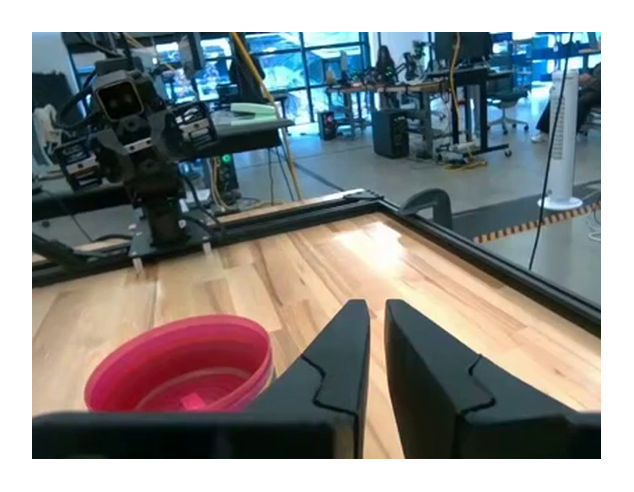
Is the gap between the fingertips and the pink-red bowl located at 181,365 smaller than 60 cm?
Yep

